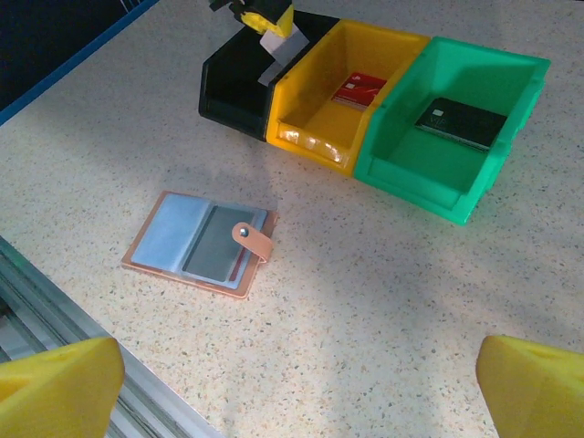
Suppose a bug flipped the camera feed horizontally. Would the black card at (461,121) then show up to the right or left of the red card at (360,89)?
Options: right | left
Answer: left
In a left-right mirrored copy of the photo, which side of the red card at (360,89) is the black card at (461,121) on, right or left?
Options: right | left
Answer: left
